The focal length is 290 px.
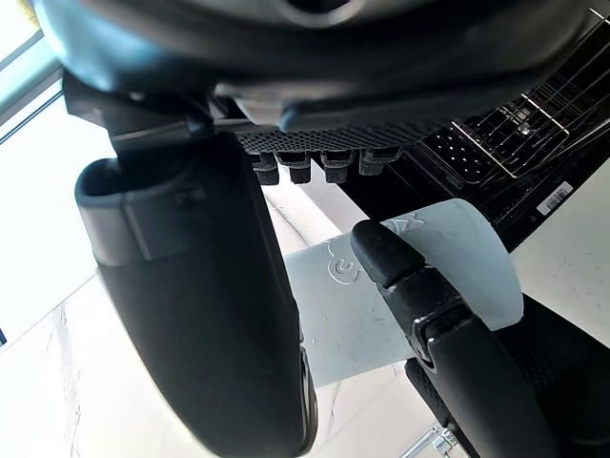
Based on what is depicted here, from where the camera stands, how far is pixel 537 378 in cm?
10.6

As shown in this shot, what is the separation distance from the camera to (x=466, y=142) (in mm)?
446

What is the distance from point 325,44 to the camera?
4.1 cm

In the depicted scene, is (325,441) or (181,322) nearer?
(181,322)

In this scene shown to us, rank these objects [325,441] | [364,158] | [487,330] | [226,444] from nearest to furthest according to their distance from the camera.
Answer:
[226,444]
[487,330]
[364,158]
[325,441]

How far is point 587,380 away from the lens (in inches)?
3.97

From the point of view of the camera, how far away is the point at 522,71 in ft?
0.15

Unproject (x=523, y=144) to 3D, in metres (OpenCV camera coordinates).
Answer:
(0.311, -0.127, 0.418)

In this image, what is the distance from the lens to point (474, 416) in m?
0.09

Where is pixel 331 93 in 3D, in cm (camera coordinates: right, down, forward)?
(0.3, -2.3, 4.7)

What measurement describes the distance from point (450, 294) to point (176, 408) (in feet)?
0.28

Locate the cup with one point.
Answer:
(467, 247)

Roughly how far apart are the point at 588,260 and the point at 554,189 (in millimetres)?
103

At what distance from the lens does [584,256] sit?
1.205 feet

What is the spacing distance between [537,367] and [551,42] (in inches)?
4.54

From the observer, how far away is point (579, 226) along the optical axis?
37.8 centimetres

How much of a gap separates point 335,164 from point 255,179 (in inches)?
2.73
